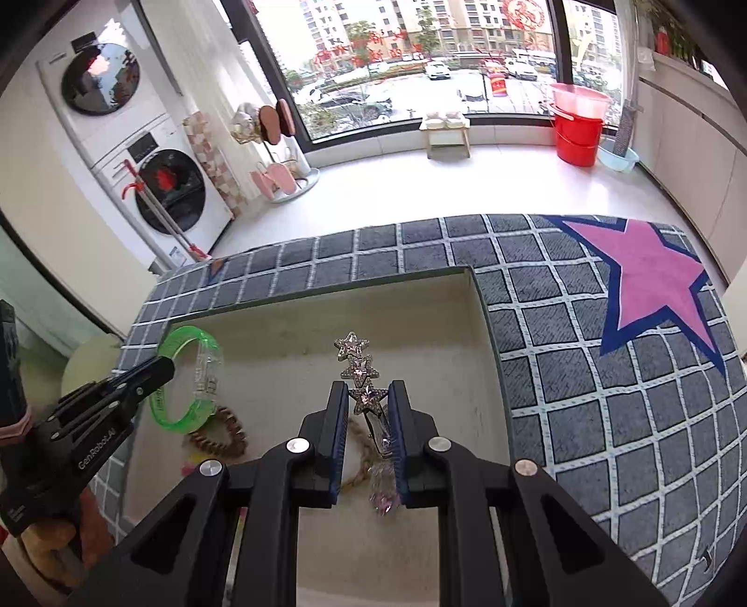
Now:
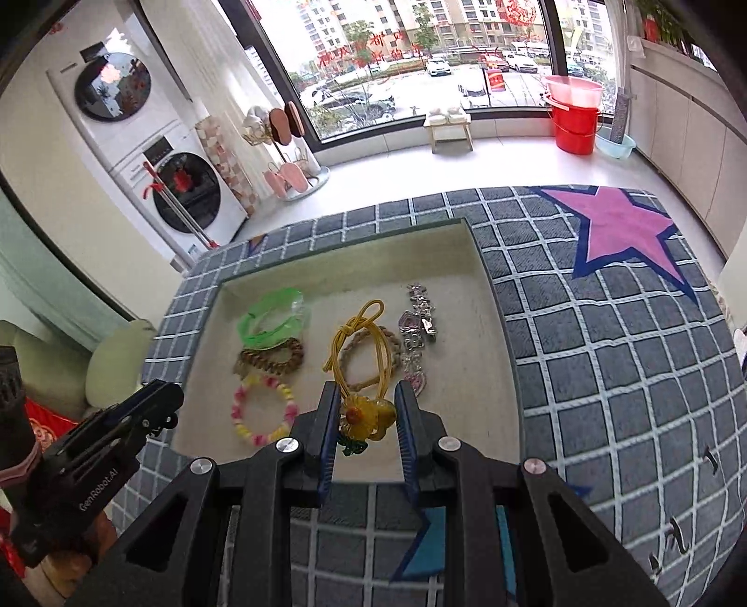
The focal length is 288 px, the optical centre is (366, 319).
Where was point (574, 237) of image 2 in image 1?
[604, 292]
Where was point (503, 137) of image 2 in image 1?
[502, 145]
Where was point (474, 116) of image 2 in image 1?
[473, 121]
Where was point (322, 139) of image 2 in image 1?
[314, 139]
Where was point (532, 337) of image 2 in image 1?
[543, 441]
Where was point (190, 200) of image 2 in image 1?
[174, 199]
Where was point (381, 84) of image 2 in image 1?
[379, 85]
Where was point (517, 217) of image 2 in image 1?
[534, 260]
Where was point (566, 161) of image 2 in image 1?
[566, 172]
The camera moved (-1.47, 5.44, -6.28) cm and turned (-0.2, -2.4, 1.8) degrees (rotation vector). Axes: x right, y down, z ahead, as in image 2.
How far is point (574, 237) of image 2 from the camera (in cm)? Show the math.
In image 1: (604, 292)
Lens distortion: too large to triangulate
Estimated depth ≈ 22.6 cm
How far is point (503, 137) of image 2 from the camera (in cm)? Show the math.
In image 1: (502, 145)
Lens distortion: too large to triangulate
Estimated depth ≈ 139.6 cm
